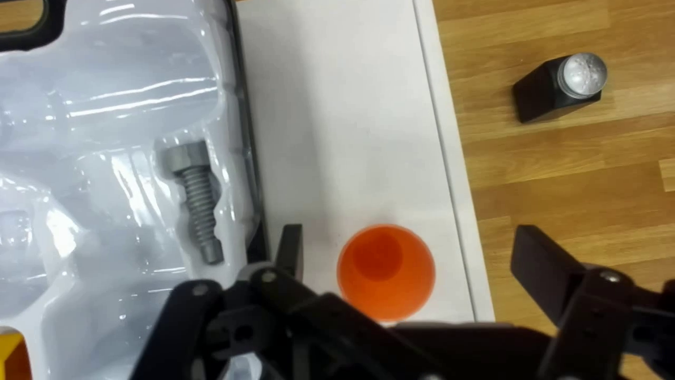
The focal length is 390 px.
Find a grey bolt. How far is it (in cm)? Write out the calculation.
Position in the image: (188, 164)
Opposite edges: (184, 144), (205, 262)
Size in pixels = √((205 − 184)² + (262 − 144)²) = 120 px
True size ≈ 5.3 cm
Depth = focal length × true size ÷ size in pixels = 390 × 5.3 ÷ 120 = 17.2 cm
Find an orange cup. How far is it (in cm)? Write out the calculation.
Position in the image: (385, 264)
Opposite edges: (346, 243), (426, 300)
Size in pixels = √((426 − 346)² + (300 − 243)²) = 98 px
True size ≈ 5.1 cm
Depth = focal length × true size ÷ size in pixels = 390 × 5.1 ÷ 98 = 20.3 cm
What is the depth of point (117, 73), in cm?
19.3
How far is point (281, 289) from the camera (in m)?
0.11
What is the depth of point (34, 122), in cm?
20.6
